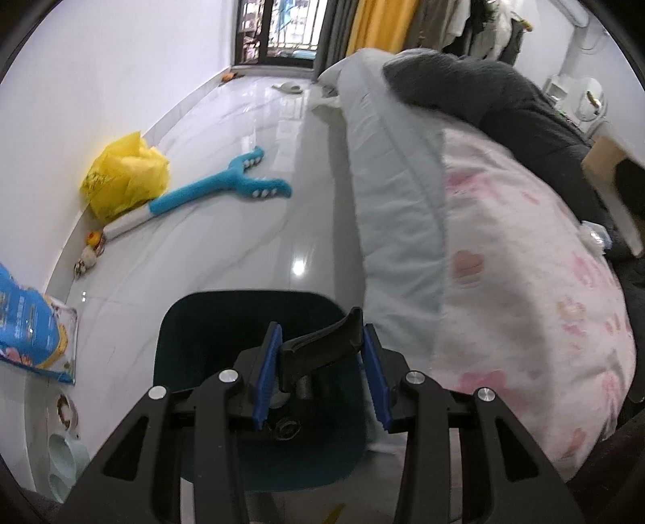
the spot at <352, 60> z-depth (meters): 0.805
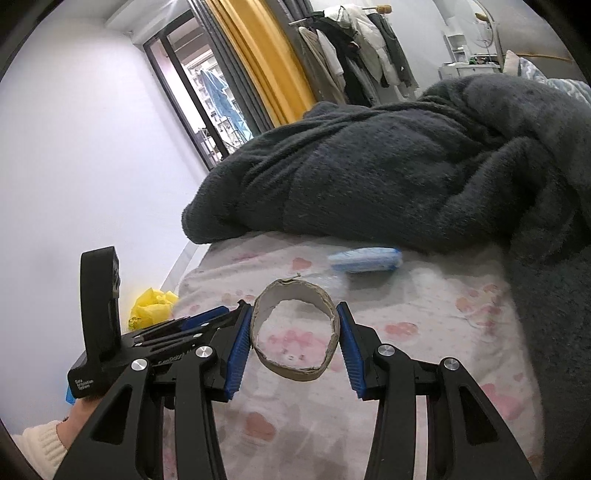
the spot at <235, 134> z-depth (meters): 2.929
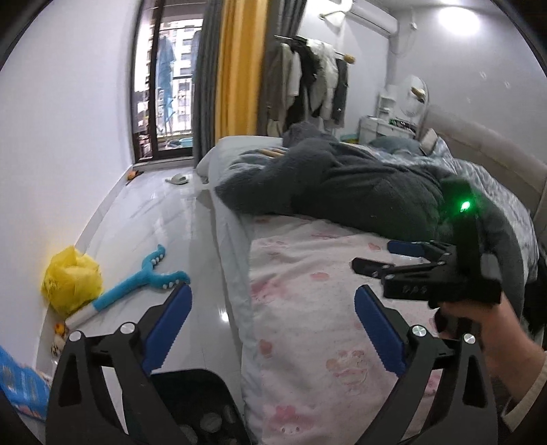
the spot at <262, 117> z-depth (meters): 1.802
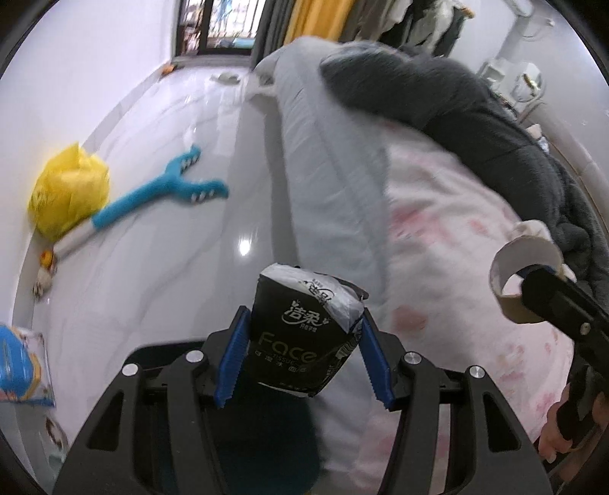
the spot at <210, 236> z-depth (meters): 0.616
